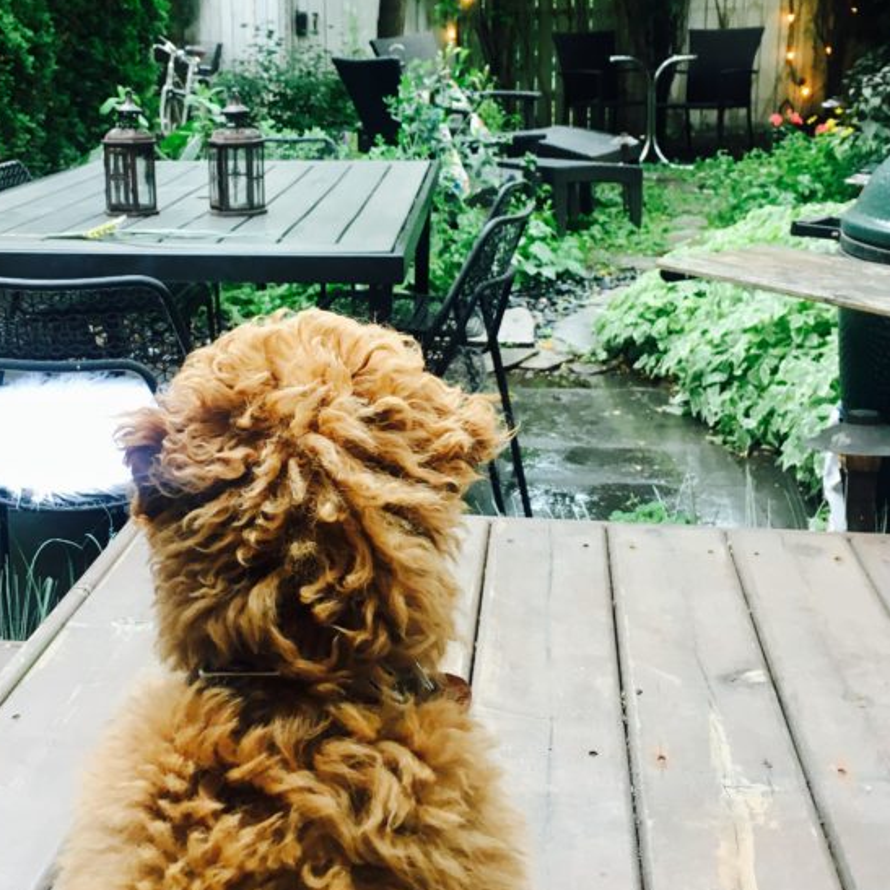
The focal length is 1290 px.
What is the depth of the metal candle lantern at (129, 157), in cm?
330.7
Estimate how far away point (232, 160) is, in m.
3.320
